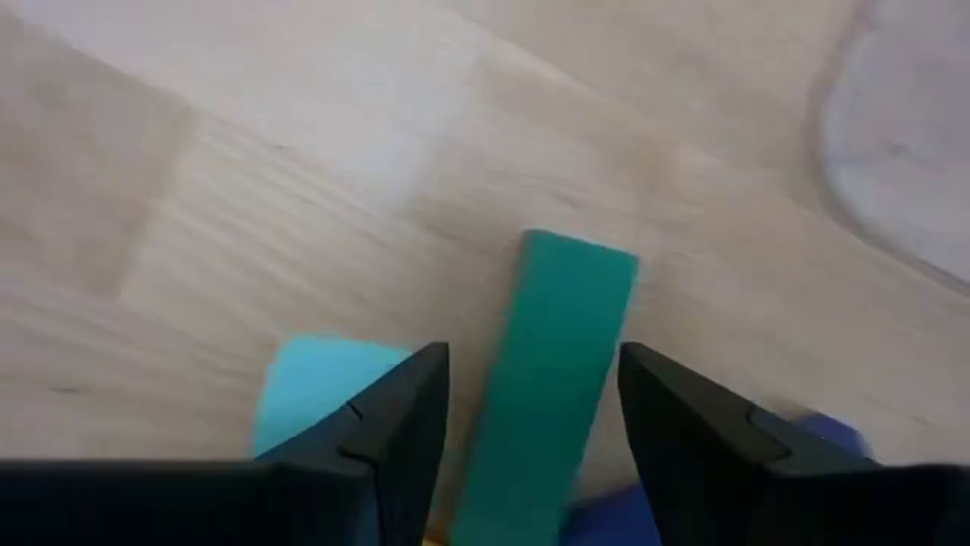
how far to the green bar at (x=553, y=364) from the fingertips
0.006 m
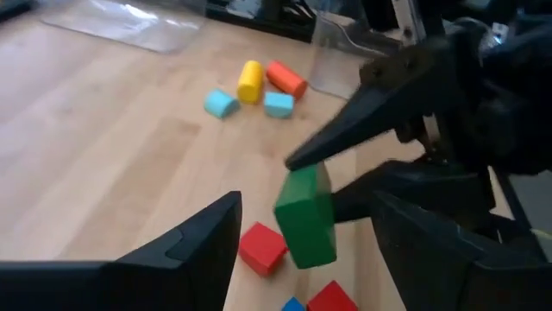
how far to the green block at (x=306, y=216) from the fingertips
0.017 m
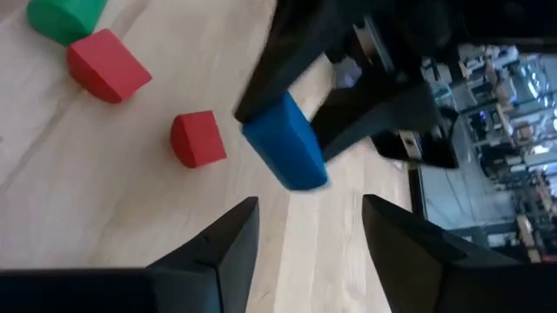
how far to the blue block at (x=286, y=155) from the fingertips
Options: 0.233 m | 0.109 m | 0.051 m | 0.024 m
0.024 m
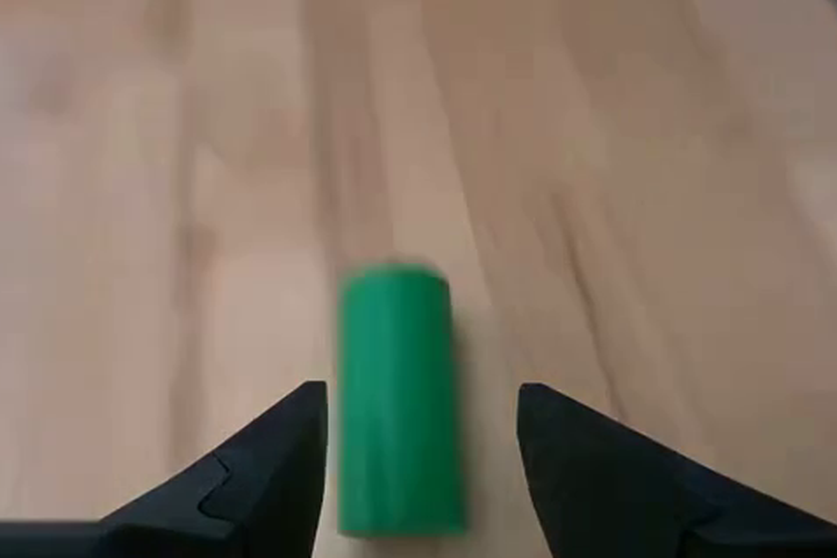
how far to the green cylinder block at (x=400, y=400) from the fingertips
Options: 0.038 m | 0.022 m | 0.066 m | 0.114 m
0.022 m
